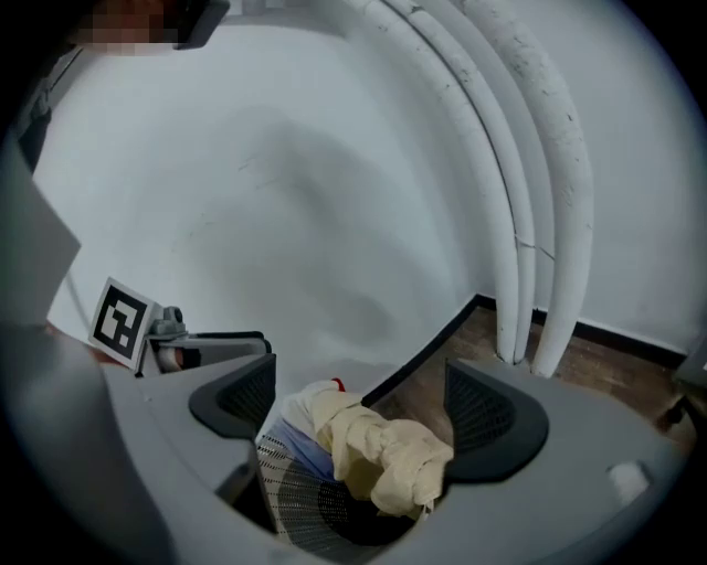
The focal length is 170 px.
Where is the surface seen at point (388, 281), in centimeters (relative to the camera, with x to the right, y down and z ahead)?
(11.4, 1.4, 58.8)

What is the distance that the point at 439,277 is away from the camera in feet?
2.228

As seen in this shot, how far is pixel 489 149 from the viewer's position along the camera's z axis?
0.238 meters

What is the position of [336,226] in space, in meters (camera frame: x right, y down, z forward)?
(-0.060, -0.154, 0.488)

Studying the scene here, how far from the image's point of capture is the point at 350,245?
0.514 meters

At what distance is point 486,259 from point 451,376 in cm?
77.5

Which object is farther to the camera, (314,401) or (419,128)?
(419,128)

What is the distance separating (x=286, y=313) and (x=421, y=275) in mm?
511

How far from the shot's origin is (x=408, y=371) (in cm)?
69.5

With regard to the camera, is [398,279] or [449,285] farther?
[449,285]

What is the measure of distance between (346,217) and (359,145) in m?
0.260

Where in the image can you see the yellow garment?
(381,452)

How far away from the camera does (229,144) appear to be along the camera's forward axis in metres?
0.330

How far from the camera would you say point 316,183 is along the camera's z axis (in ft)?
1.459

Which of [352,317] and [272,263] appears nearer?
[272,263]

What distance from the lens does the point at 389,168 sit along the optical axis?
518 mm

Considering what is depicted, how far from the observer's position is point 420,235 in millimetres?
608

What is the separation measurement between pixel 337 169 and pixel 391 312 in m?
0.527
